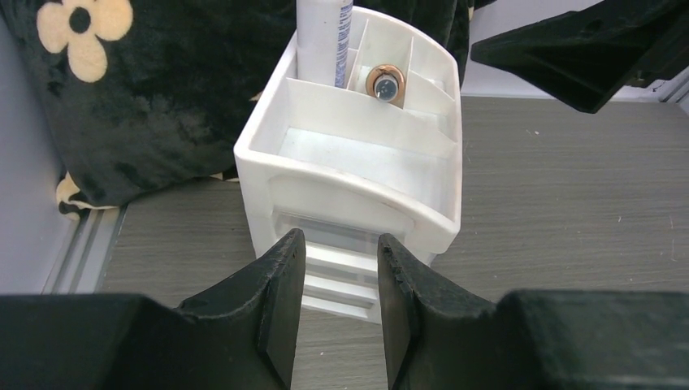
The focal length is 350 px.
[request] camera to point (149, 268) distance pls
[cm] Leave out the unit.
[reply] 44.9
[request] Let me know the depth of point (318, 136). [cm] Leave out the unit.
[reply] 33.0
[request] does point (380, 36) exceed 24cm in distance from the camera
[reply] yes
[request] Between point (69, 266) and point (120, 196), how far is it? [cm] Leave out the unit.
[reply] 11.2
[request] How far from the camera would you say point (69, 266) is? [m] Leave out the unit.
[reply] 0.465
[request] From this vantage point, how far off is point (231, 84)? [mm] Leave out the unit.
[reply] 413
